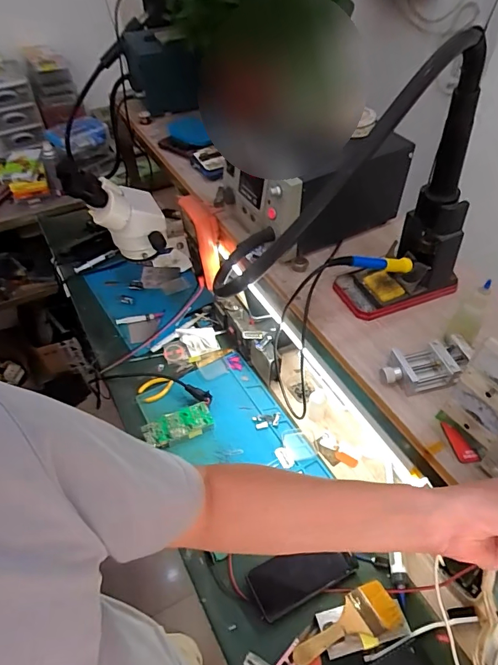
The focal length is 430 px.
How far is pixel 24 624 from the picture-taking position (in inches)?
7.69

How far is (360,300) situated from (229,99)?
0.675 meters

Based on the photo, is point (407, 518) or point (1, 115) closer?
point (407, 518)

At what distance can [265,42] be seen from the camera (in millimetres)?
838

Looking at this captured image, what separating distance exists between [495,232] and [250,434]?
1.302m

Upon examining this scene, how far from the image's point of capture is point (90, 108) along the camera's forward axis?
1.512 meters

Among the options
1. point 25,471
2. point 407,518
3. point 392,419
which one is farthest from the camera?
point 392,419

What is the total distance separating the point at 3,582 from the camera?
7.69 inches

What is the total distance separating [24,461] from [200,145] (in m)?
0.859

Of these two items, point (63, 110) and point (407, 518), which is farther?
point (63, 110)

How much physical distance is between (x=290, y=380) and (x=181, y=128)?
0.612 m

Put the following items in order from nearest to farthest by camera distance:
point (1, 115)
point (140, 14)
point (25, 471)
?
1. point (25, 471)
2. point (140, 14)
3. point (1, 115)

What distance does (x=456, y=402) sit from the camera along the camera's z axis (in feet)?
1.505

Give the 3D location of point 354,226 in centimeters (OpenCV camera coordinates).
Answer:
(18.8, -18.5, 78.4)

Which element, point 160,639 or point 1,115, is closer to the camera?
point 160,639

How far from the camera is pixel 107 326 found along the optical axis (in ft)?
3.418

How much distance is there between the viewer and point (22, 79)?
1.342m

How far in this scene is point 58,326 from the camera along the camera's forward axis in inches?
71.12

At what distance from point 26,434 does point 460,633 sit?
0.673 metres

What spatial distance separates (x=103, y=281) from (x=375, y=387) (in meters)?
0.836

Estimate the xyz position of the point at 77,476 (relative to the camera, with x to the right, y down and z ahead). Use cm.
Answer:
(-9.9, 8.4, 24.2)

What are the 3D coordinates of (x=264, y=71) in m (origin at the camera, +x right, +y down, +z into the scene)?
(0.033, -0.536, 0.944)

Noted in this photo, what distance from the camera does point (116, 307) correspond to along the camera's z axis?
1.059 meters
